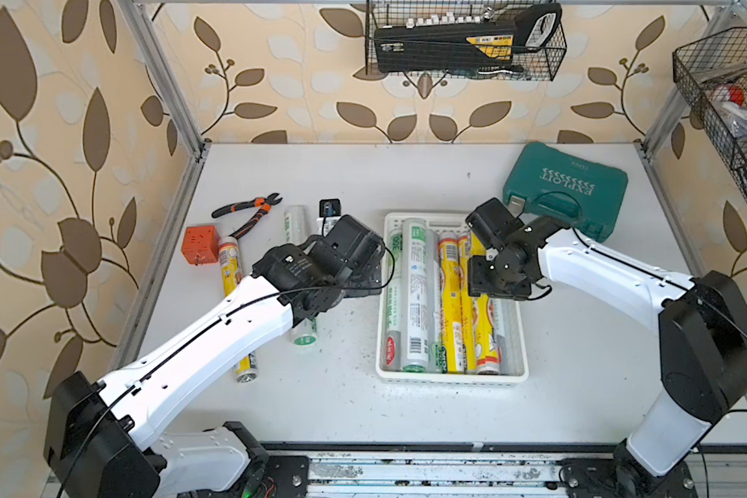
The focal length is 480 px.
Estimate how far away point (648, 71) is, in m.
1.093
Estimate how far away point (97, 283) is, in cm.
88.6
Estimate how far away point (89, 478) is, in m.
0.397
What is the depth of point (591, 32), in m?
1.014
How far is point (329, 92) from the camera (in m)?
1.145
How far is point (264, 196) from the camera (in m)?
1.111
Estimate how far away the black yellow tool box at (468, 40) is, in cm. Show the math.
Edges: (466, 12), (470, 67)
Real span ≈ 9.5 cm
Apparent span = sqrt((470 - 466)^2 + (67 - 12)^2) = 55 px
Distance = focal length * real span / apparent span = 480 * 9.5 / 55 = 82.9 cm
